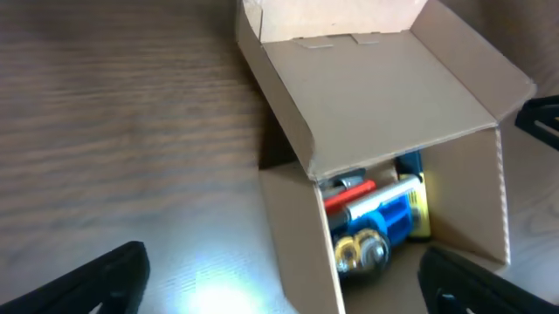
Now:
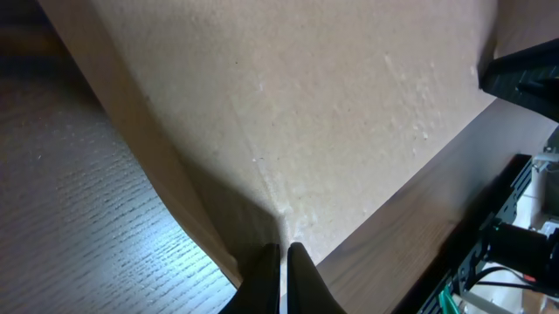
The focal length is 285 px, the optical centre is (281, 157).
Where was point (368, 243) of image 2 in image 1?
out of view
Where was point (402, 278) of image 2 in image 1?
out of view
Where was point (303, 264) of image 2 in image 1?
on the gripper
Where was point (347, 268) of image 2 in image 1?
out of view
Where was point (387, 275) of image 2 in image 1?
out of view
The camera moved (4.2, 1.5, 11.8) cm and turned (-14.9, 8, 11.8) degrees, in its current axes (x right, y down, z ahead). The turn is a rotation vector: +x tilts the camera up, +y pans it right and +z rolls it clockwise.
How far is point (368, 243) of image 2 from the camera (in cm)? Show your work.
In image 1: out of view, so can't triangulate
Depth ≈ 30.2 cm
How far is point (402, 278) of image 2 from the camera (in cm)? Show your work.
In image 1: out of view, so can't triangulate
Depth ≈ 35.7 cm
